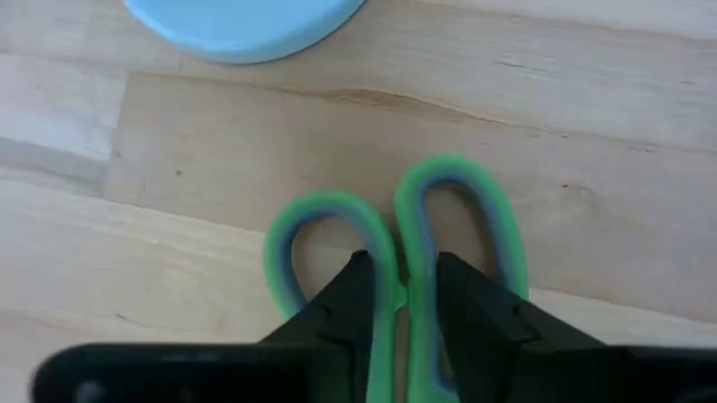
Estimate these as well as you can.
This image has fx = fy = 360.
How far does the green-handled scissors at <388, 244> lie from the point of view of this shot? A rough figure will do. -> 11 cm
Pixel <171, 331> is how far from the camera? A rough figure will do. -> 12 cm
Tell me the distance between the green-handled scissors at <388, 244> and pixel <84, 367>. A rough figure will do. -> 8 cm
depth from camera for pixel <492, 52>
A rough figure will do. -> 11 cm
Is pixel <657, 319> or pixel <84, 367> the nearer one? -> pixel <84, 367>
Find the distance between pixel <607, 287> and the camera. A rough figure will do. -> 11 cm
Give the 3D distance separating pixel <187, 84> and pixel <171, 331>. A rough figure will do. -> 8 cm
Tell me the distance between the camera and pixel <187, 84>. A rough figure will do. -> 12 cm
